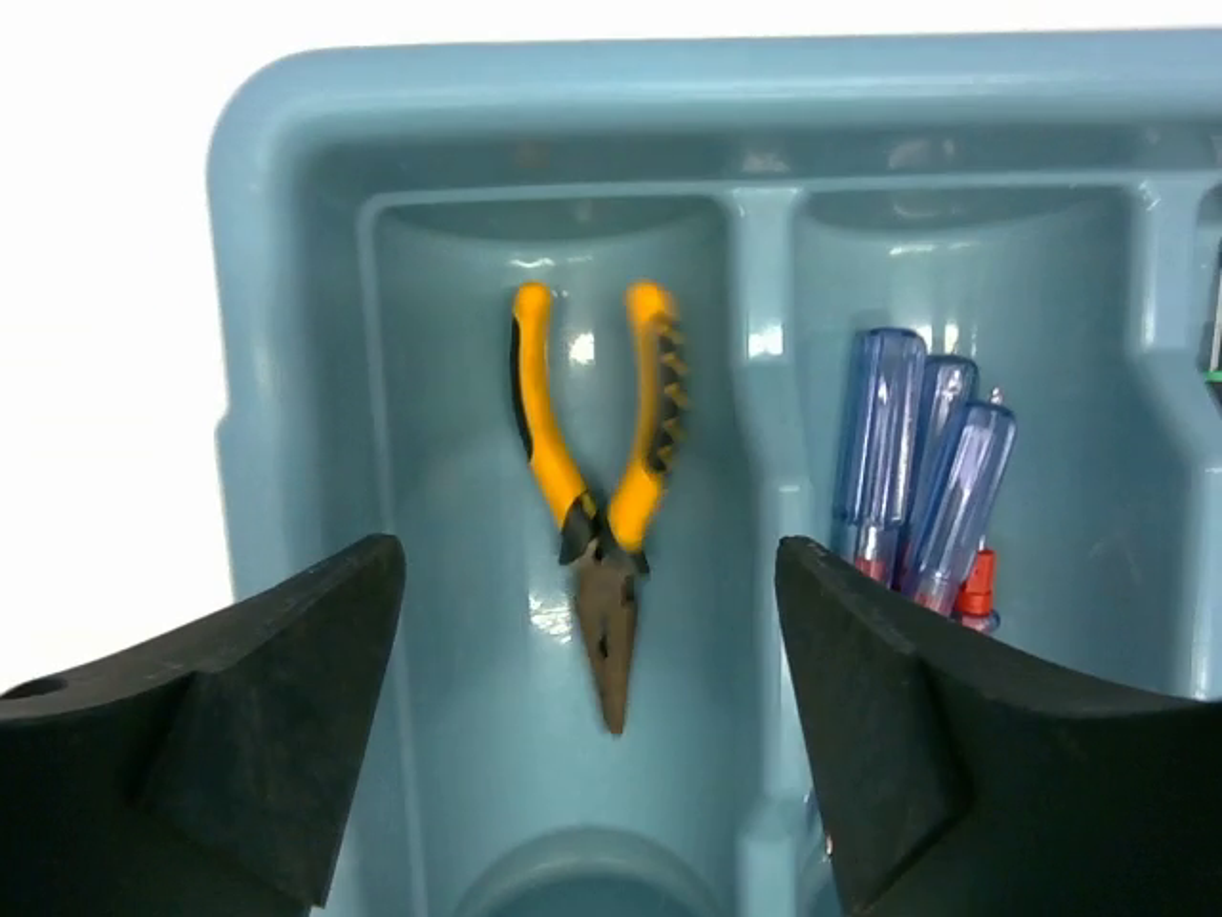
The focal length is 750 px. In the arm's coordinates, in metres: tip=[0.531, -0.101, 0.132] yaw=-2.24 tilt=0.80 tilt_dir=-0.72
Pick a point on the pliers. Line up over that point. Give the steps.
Pliers: at (600, 543)
Spot straight below the gripper: (585, 491)
Gap right in the image ~ 0.005 m
Gap up in the image ~ -0.018 m
Image right, in the arm's axes = (cos(yaw), sin(yaw)) = (cos(-2.24), sin(-2.24)) = (-0.620, -0.784)
Image up, in the arm's axes = (-sin(yaw), cos(yaw)) = (0.784, -0.620)
Move = gap right * image right + gap up * image up = 0.005 * (-0.620, -0.784) + (-0.018) * (0.784, -0.620) = (-0.017, 0.007) m
Goal = tip + move = (0.531, -0.101) + (-0.017, 0.007) = (0.514, -0.094) m
Distance to move = sqrt((-0.017)**2 + 0.007**2) = 0.018 m
Lined up before moving (within 0.02 m)? 0.018 < 0.02, so yes
